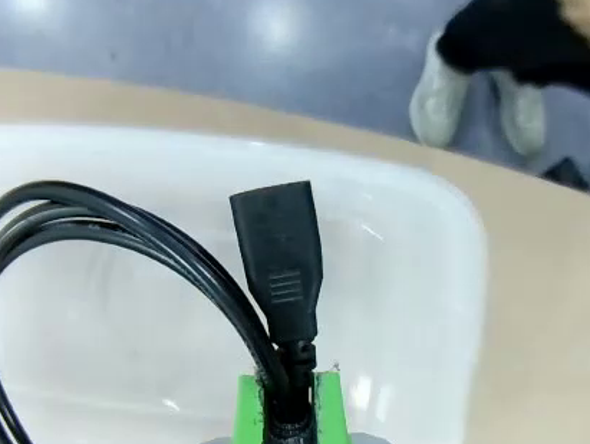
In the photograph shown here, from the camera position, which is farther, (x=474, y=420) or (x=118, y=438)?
(x=474, y=420)

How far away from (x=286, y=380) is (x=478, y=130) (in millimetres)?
1242

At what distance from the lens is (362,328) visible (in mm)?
337

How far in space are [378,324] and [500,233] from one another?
11.5cm

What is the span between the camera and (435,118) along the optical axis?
110.9 centimetres

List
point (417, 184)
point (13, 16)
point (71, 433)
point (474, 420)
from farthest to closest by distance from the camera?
1. point (13, 16)
2. point (474, 420)
3. point (71, 433)
4. point (417, 184)

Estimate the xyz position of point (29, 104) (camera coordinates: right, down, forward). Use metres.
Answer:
(-0.182, -0.084, 0.321)

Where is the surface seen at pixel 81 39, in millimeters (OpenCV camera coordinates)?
(-529, -463, 1174)

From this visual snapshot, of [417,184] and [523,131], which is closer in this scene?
[417,184]

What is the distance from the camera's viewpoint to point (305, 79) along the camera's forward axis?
1229 millimetres

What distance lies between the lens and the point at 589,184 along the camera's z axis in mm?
1333

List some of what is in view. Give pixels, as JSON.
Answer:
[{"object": "coiled black cable", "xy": [106, 285]}, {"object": "clear plastic bin", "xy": [411, 257]}]

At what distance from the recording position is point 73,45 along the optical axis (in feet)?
3.846

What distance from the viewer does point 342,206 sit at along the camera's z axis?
33.0cm

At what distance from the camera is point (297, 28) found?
4.023 ft

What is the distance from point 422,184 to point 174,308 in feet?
0.587

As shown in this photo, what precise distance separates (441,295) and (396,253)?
76 millimetres

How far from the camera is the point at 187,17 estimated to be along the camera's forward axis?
119.9 cm
